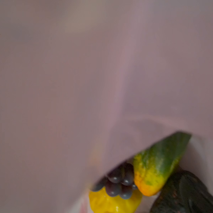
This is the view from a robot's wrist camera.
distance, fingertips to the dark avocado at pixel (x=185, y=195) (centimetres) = 4.7
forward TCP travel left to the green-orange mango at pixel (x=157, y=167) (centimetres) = 2.0
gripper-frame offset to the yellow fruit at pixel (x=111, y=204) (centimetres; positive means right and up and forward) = [-1.1, -7.3, 2.4]
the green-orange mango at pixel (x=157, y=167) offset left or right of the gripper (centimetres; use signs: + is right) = 3.6
